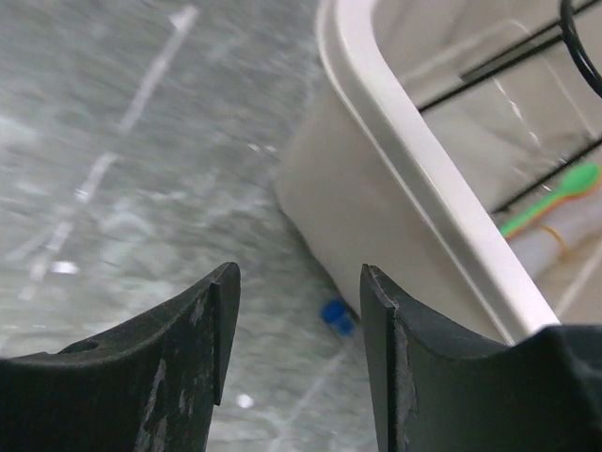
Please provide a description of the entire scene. Two black gripper fingers extend into the view from the bottom edge, above a grey, slightly reflective surface. A white bin with rounded corners stands on the right, with dark rods or wires across it and a green, spoon-like item among its contents. A small blue object lies on the surface beside the bin.
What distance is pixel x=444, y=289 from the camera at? 14.1 cm
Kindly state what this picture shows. The picture shows a black two-fingered gripper above a grey surface, next to a white bin that holds a few items.
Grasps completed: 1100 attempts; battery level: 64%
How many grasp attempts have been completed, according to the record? 1100 attempts
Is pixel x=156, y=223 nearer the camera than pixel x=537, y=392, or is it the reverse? pixel x=537, y=392
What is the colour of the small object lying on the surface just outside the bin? The small object is blue.
